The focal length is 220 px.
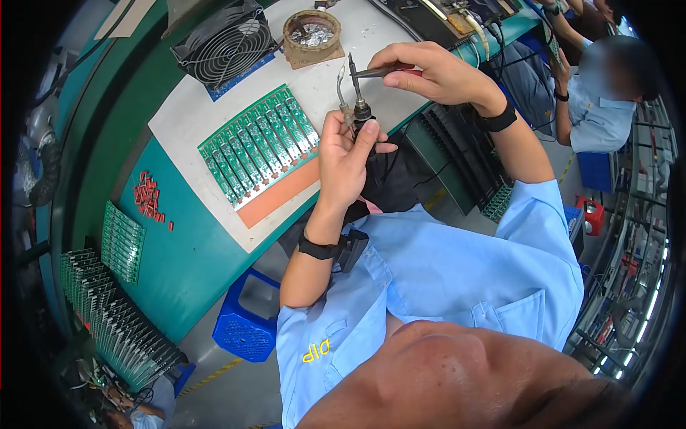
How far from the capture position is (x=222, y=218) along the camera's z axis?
1.023ft

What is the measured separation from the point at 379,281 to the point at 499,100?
0.313 metres

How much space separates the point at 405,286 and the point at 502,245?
0.140m

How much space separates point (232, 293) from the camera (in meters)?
0.731

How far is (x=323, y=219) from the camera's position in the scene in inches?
11.37

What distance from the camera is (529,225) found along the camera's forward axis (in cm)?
22.8

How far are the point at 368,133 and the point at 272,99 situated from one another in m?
0.156

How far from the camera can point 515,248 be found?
0.199m

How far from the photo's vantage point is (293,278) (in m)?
0.343

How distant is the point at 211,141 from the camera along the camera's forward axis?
10.76 inches

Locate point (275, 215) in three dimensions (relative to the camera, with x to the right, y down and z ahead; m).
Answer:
(-0.112, 0.006, 0.322)

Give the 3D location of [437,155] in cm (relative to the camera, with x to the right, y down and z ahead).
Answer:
(27.3, -17.5, 62.9)

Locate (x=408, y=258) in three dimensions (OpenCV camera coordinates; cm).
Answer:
(9.1, 7.1, 32.2)

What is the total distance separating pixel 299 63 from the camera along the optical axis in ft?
0.911

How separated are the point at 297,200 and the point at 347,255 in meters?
0.114

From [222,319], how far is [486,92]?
38.58 inches

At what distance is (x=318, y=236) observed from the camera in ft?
1.007

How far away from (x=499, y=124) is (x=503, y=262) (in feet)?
0.592
